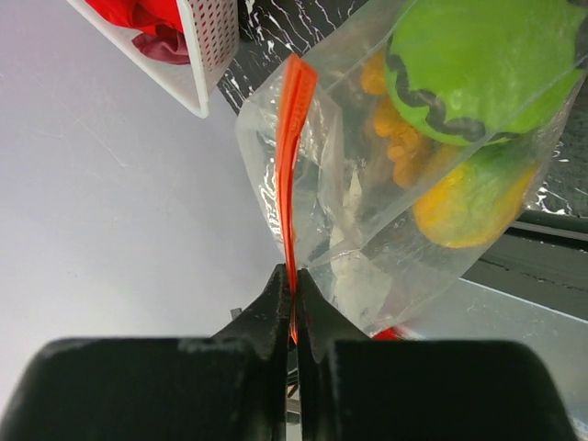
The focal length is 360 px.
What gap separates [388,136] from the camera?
0.19 meters

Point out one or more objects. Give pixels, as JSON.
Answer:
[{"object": "zip strip", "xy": [292, 138]}]

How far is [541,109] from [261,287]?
740 mm

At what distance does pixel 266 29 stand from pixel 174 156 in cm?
34.4

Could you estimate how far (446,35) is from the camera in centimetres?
17.4

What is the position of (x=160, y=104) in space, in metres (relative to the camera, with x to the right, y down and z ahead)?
(-0.250, -0.219, 0.652)

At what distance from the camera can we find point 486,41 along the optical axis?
17.4cm

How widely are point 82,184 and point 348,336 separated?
2.170ft

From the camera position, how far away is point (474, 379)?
0.03 metres

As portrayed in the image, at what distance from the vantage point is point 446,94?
17.5 cm

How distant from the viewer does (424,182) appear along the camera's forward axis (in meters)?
0.20

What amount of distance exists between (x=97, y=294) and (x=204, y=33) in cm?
51.7

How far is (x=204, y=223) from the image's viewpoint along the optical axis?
2.468ft

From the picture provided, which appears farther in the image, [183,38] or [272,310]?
[183,38]

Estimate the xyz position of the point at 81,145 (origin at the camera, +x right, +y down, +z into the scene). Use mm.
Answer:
(-363, -132, 599)

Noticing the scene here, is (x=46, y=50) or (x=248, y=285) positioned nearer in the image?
(x=46, y=50)

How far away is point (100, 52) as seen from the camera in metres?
0.58

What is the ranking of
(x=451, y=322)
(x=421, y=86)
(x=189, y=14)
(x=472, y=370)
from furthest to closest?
(x=451, y=322)
(x=189, y=14)
(x=421, y=86)
(x=472, y=370)
